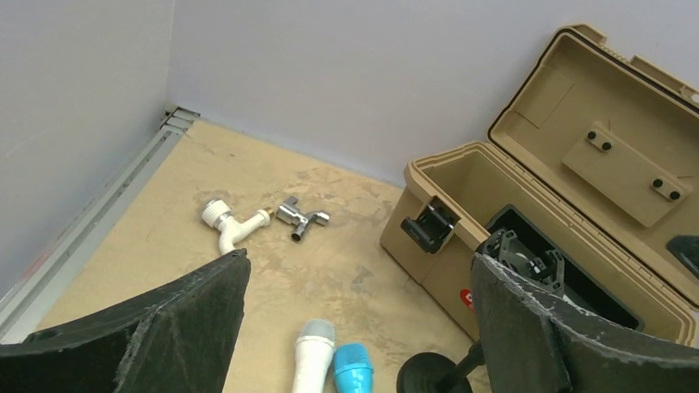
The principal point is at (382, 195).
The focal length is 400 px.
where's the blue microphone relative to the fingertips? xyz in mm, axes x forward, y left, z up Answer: 314, 27, -174
